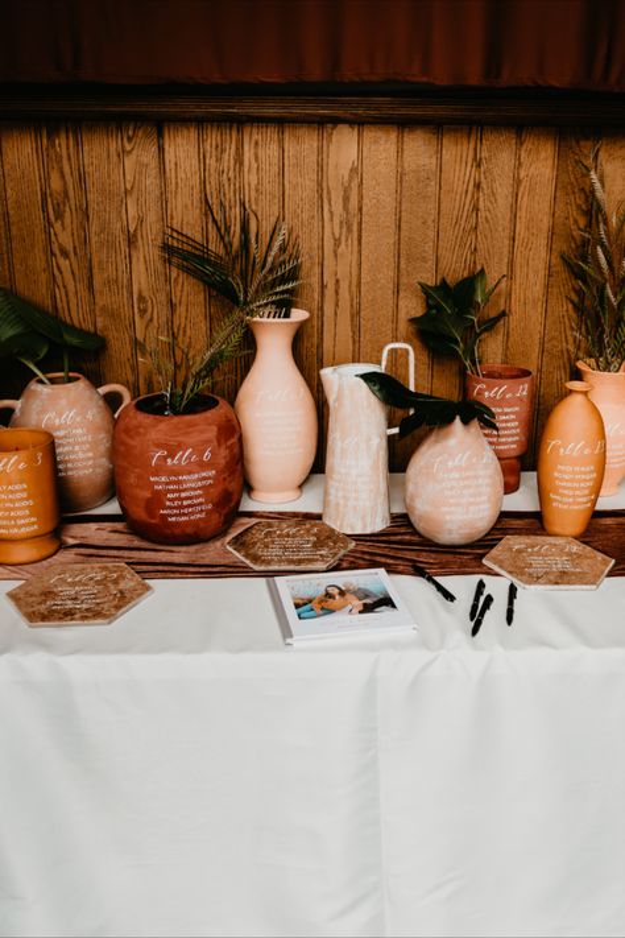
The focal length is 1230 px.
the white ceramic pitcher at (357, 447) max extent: 31cm
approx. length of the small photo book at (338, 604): 21cm
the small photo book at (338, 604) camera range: 197cm
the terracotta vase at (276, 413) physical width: 15cm
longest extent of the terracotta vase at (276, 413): 34cm
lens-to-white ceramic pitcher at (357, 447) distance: 220cm
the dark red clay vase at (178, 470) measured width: 22cm
